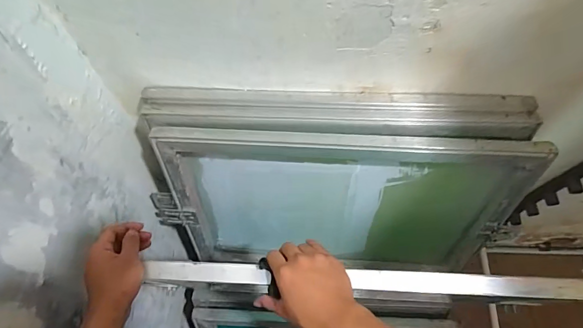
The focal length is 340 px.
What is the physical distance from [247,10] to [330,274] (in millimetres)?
355

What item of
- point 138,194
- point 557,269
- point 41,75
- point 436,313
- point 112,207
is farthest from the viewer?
point 557,269

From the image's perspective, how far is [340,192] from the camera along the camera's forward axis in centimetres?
68.4

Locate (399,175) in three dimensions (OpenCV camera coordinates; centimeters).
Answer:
(20.3, 2.2, 63.8)

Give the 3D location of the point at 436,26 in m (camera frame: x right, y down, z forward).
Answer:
(0.196, -0.186, 0.461)

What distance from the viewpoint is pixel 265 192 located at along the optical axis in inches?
28.74

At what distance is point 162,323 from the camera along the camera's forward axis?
2.752 feet

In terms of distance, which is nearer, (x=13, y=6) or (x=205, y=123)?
(x=13, y=6)

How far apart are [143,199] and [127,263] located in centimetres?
32.1

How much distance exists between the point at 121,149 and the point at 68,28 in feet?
0.744

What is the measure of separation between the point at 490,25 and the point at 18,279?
68.5 cm

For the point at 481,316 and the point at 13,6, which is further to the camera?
the point at 481,316

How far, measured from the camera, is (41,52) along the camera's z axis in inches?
17.60

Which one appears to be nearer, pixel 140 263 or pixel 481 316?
pixel 140 263

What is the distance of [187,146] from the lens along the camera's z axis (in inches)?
23.89

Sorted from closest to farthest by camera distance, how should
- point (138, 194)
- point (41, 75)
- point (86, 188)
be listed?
point (41, 75), point (86, 188), point (138, 194)

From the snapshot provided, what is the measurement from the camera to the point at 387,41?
481 millimetres

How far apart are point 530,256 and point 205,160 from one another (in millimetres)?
1355

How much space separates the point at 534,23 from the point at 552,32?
39mm

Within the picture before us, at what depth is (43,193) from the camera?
1.477 ft

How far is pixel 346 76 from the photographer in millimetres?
556

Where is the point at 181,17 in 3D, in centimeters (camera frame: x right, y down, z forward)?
(-15.4, -20.5, 47.6)

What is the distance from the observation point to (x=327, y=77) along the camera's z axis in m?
0.565
